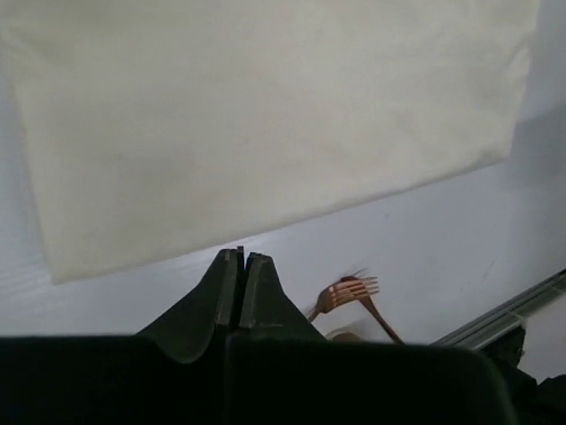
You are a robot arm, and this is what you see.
the spot at pixel (x=176, y=103) z-depth	0.28 m.
lens-to-spot at pixel (x=397, y=117) distance	0.39 m.
distance camera to the spot at pixel (x=404, y=8)	0.36 m.
depth gap the spot at pixel (x=438, y=5) vs the spot at pixel (x=168, y=33)	0.12 m.
the spot at pixel (x=135, y=233) range from camera	0.29 m.
depth at the spot at pixel (x=177, y=42)	0.27 m.
